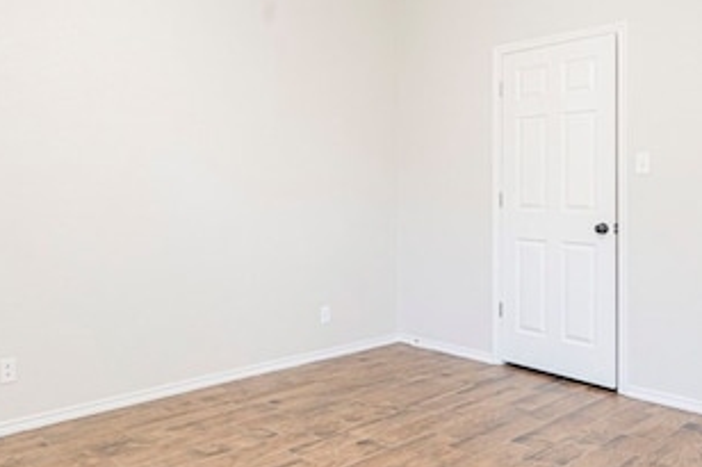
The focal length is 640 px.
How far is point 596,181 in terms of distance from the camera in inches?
154

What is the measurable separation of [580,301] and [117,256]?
109 inches

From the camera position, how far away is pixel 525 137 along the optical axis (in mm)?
4265

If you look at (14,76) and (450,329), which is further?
(450,329)

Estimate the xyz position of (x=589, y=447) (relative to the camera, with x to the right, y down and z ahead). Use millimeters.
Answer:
(1096, 982, 3084)

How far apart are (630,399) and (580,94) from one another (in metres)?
1.81

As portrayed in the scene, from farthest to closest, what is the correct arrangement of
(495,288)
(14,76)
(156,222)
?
(495,288), (156,222), (14,76)

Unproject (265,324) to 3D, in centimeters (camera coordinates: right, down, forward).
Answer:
(-57, 59, 425)

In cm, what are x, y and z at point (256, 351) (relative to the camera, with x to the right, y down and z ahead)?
(-62, 76, 421)

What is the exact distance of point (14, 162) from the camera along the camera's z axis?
123 inches

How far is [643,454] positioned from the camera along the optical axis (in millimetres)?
3004

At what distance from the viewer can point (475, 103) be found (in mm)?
4529

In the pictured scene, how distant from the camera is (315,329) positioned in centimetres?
455

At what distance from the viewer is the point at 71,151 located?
10.8 feet

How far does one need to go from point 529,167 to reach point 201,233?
2160mm

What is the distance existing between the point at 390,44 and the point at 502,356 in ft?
8.15

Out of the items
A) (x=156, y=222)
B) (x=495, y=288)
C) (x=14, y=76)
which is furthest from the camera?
(x=495, y=288)

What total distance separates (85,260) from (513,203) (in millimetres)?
2716

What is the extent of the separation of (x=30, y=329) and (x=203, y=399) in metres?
1.02

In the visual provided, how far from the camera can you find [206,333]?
3938 mm

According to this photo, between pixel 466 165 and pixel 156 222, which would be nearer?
pixel 156 222

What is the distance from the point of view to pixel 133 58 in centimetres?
352
